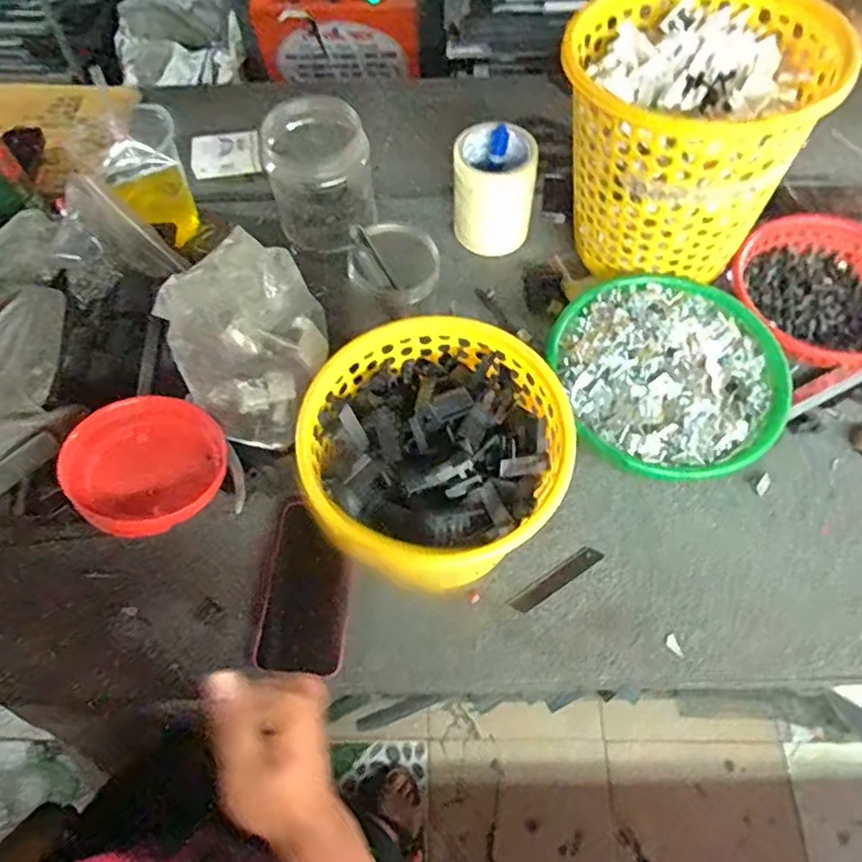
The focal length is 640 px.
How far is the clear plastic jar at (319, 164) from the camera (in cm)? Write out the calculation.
Opposite edges: (320, 94), (320, 254)
Real span ≈ 19.0 cm
Span in pixels = 254 - 94 = 160 px
Distance from the camera = focal length * real span / span in pixels = 640 * 19.0 / 160 = 76.0 cm
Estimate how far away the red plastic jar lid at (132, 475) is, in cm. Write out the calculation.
Opposite edges: (56, 466), (227, 466)
Real span ≈ 16.2 cm
Span in pixels = 227 - 56 = 171 px
Distance from the camera = focal length * real span / span in pixels = 640 * 16.2 / 171 = 60.6 cm
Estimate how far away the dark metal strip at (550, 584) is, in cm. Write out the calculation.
Opposite edges: (515, 610), (597, 550)
Real span ≈ 9.8 cm
Span in pixels = sqrt((597 - 515)^2 + (610 - 550)^2) = 102 px
Distance from the camera = focal length * real span / span in pixels = 640 * 9.8 / 102 = 61.5 cm
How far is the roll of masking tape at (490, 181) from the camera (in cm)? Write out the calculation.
Opposite edges: (495, 122), (495, 258)
Real span ≈ 16.2 cm
Span in pixels = 258 - 122 = 136 px
Distance from the camera = focal length * real span / span in pixels = 640 * 16.2 / 136 = 76.2 cm
